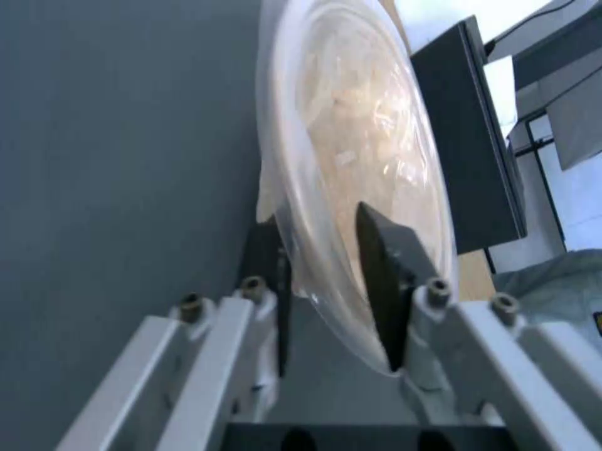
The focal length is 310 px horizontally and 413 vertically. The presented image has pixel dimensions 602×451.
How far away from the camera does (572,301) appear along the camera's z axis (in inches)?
35.11

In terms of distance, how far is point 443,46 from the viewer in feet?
1.06

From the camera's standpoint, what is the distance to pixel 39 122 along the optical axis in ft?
0.37

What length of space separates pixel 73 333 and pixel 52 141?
56 mm

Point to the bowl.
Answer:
(351, 157)

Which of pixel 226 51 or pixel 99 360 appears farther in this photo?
pixel 226 51

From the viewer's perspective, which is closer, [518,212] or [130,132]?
[130,132]

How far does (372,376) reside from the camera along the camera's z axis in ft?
0.77

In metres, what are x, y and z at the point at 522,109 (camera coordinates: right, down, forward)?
(1.496, -0.593, 2.037)

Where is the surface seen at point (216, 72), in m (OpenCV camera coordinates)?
(-0.050, -0.068, 0.179)

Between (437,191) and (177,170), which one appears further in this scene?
(437,191)

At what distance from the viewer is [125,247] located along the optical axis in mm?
127

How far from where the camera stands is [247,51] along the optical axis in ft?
0.66

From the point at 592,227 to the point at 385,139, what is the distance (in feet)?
9.01

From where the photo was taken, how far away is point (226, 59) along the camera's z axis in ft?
0.61

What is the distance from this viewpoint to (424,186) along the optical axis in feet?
0.57

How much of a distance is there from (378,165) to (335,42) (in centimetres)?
5.1

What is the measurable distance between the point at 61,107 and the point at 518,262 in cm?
301.1
